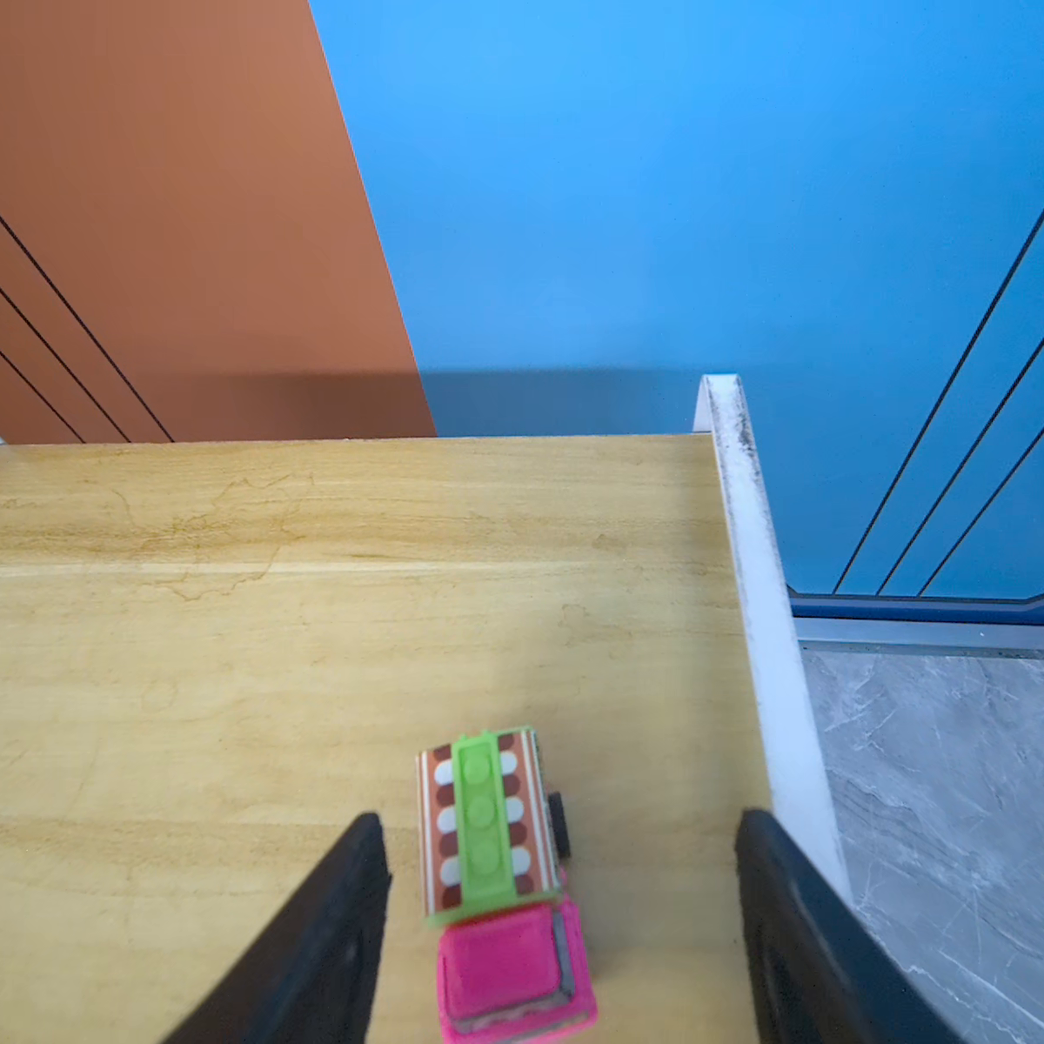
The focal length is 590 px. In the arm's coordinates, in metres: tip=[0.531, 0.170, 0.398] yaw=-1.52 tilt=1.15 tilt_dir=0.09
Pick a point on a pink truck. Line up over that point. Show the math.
Pink truck: at (500, 859)
Spot straight below the gripper: (575, 880)
Offset right in the picture ≈ -0.013 m
Offset up in the picture ≈ 0.002 m
Picture right, in the arm's axes = (cos(yaw), sin(yaw)) = (cos(-1.52), sin(-1.52)) = (0.051, -0.999)
Picture up, in the arm's axes = (-sin(yaw), cos(yaw)) = (0.999, 0.051)
Move = offset right * picture right + offset up * picture up = -0.013 * (0.051, -0.999) + 0.002 * (0.999, 0.051) = (0.001, 0.013) m
Target = tip + move = (0.531, 0.170) + (0.001, 0.013) = (0.532, 0.183) m
Length of the move = sqrt(0.001^2 + 0.013^2) = 0.013 m
Lined up before the move (within 0.02 m)? 0.013 < 0.02, so yes
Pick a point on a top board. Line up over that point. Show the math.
Top board: at (152, 650)
Spot straight below the gripper: (575, 880)
Offset right in the picture ≈ -0.126 m
Offset up in the picture ≈ 0.057 m
Picture right, in the arm's axes = (cos(yaw), sin(yaw)) = (cos(-1.52), sin(-1.52)) = (0.051, -0.999)
Picture up, in the arm's axes = (-sin(yaw), cos(yaw)) = (0.999, 0.051)
Move = offset right * picture right + offset up * picture up = -0.126 * (0.051, -0.999) + 0.057 * (0.999, 0.051) = (0.051, 0.129) m
Target = tip + move = (0.531, 0.170) + (0.051, 0.129) = (0.582, 0.299) m
Length of the move = sqrt(0.051^2 + 0.129^2) = 0.139 m
Lined up before the move (within 0.02 m)? 0.139 >= 0.02, so no
